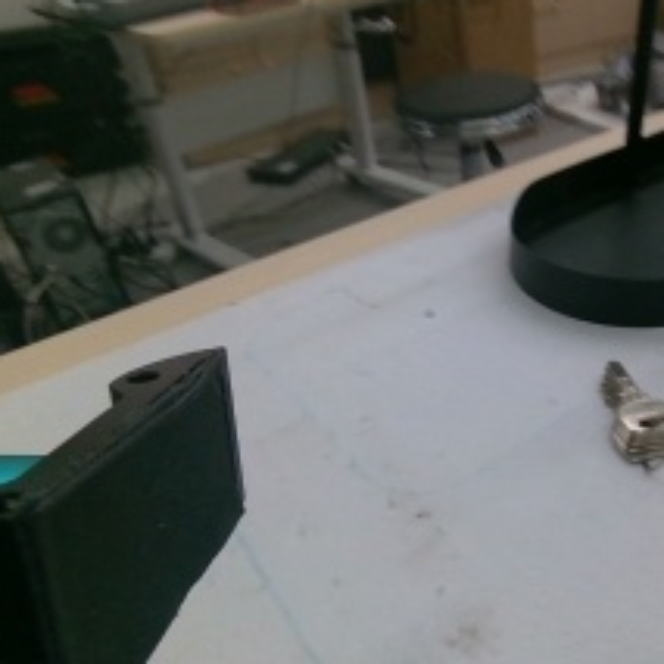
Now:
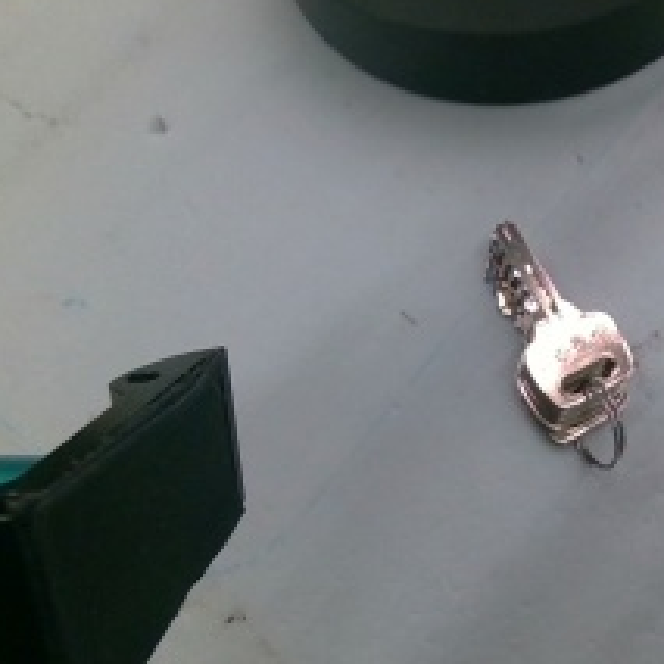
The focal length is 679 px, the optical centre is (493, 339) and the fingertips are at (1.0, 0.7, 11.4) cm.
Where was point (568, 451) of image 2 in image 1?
[637, 466]
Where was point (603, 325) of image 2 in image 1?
out of view
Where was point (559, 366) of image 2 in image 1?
[638, 413]
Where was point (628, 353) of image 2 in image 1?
out of view
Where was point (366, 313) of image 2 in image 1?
[528, 397]
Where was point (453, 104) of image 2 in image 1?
[591, 324]
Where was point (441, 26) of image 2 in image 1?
[592, 274]
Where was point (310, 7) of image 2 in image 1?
[520, 271]
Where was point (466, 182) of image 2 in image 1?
[593, 353]
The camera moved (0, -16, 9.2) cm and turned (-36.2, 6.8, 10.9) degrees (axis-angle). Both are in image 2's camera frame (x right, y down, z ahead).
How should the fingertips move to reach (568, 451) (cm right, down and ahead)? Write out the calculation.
Match in image 1: (637, 466)
Lens distortion: small
Without the rotation = (637, 466) rotated by (36.2, -6.8, -10.9) degrees = (541, -8)
Disparity in y = -8 - 451 = -459 px
Pixels from centre = -8 - 339 = -347 px
Depth = (focal length × move down - pixels from centre × move ahead) / disparity = (679 × (-16) - (-347) × 9.2) / (-459) = (-10864 - (-3192.4)) / (-459) = -7671.6 / (-459) = 16.7 cm
Right of the camera = (x - centre x) × depth / focal length = (568 - 493) × 16.7 / 679 = 1.8 cm
Down from the camera = (y - centre y) × depth / focal length = (451 - 339) × 16.7 / 679 = 2.8 cm
From the fingertips = (right, down, depth) - fingertips = (1.8, 2.8, 16.7) - (1.0, 0.7, 11.4) = (0.8, 2.1, 5.3) cm
Between the fingers? no
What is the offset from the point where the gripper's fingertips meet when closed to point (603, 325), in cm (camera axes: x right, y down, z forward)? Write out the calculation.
Match in image 1: out of view, so can't triangulate
Depth by eye ≈ 16.6 cm
Right of the camera = (x - centre x) × depth / focal length = (603 - 493) × 16.6 / 679 = 2.7 cm
Down from the camera = (y - centre y) × depth / focal length = (325 - 339) × 16.6 / 679 = -0.3 cm
From the fingertips = (right, down, depth) - fingertips = (2.7, -0.3, 16.6) - (1.0, 0.7, 11.4) = (1.7, -1.0, 5.2) cm
Between the fingers? no
